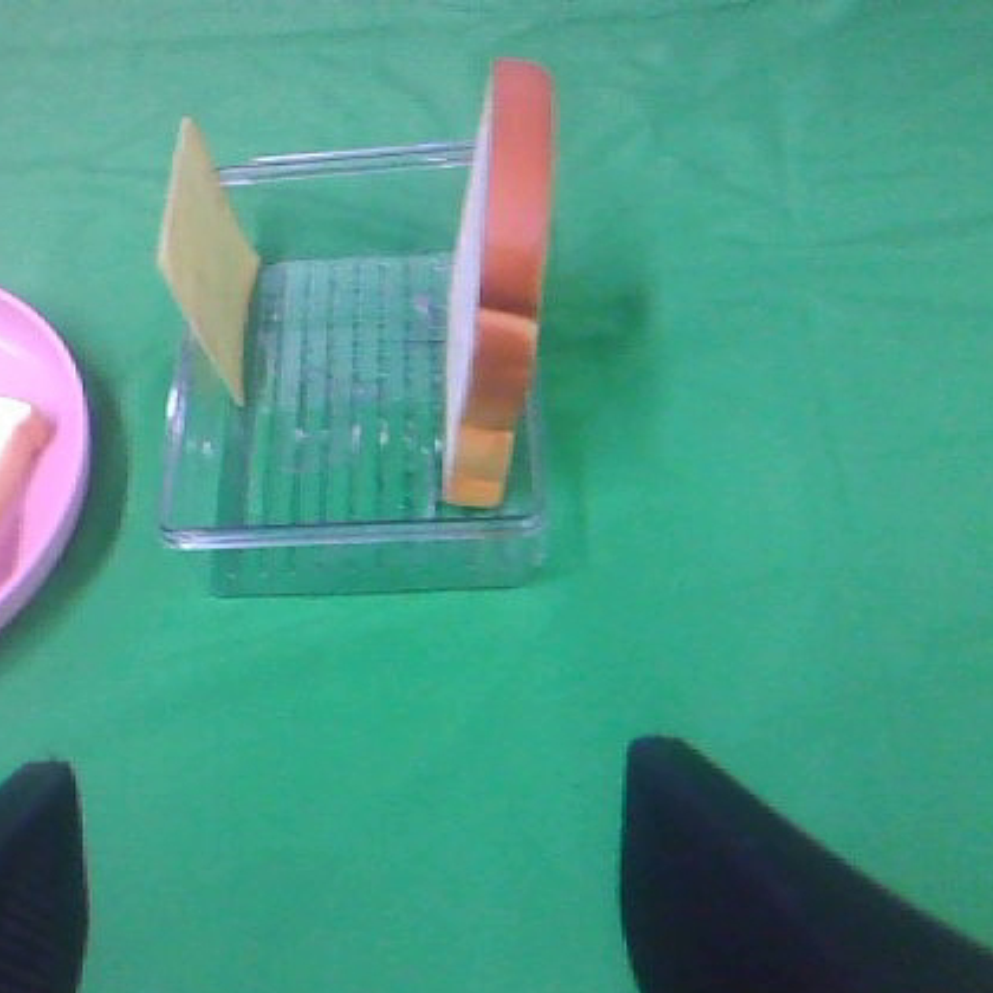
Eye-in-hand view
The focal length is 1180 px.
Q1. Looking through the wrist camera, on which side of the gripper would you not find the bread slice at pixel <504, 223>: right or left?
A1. left

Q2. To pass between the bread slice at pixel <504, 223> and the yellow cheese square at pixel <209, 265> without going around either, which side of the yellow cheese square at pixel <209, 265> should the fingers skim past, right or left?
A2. right

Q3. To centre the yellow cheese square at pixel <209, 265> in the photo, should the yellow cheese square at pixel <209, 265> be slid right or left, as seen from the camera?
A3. right

